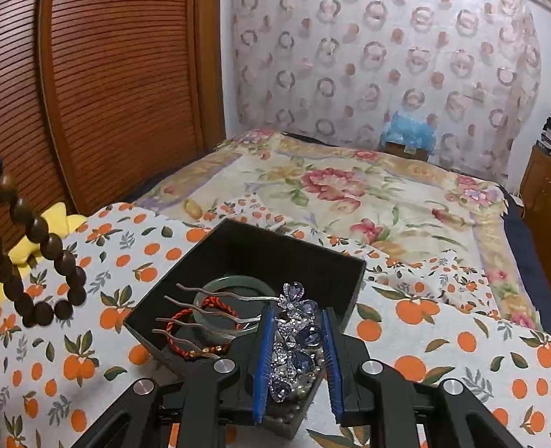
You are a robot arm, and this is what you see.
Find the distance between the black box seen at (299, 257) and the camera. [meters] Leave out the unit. 0.208
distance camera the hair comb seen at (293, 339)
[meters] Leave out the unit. 0.119
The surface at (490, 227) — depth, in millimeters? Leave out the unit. 763
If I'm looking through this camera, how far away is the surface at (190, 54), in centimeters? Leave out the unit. 100.7
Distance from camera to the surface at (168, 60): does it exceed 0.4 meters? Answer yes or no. yes
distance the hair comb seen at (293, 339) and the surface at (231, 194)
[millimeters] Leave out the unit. 844
